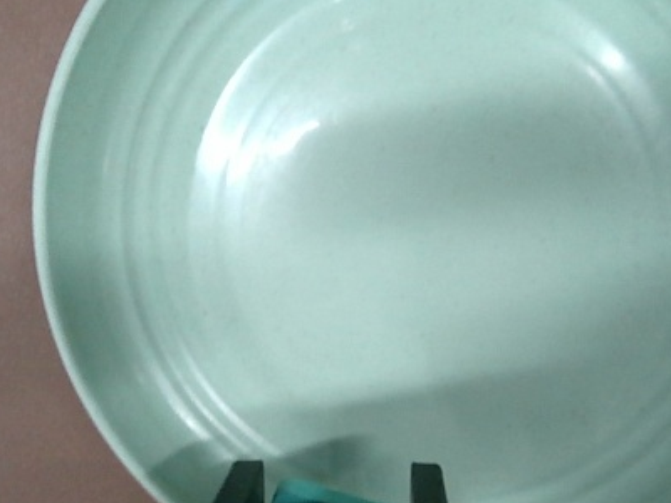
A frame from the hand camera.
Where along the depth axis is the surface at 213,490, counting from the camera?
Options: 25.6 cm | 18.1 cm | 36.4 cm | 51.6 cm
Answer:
18.1 cm
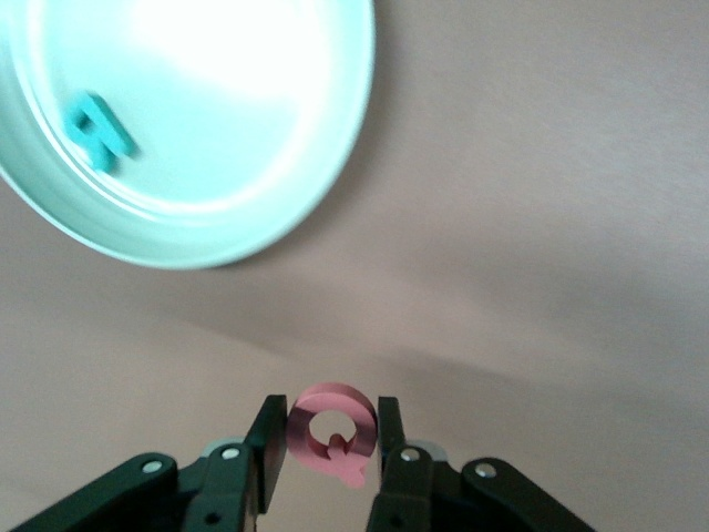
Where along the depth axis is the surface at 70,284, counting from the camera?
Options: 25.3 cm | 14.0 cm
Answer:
25.3 cm
